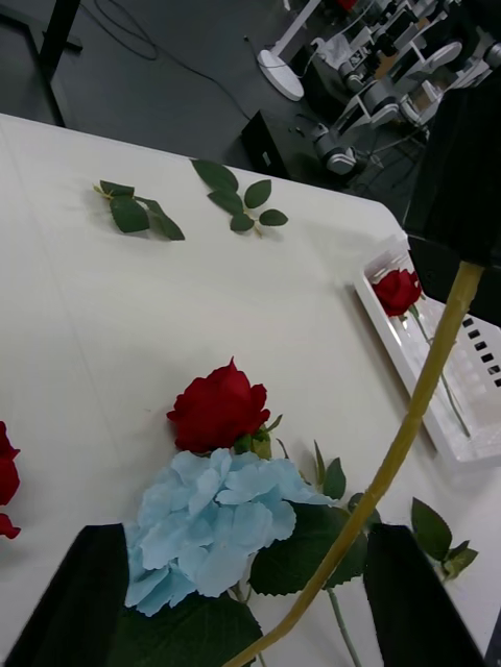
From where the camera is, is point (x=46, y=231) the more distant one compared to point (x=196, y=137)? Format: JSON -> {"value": false}
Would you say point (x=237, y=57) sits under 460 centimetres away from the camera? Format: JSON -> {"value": true}
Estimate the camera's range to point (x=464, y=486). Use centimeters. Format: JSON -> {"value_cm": 63.6}
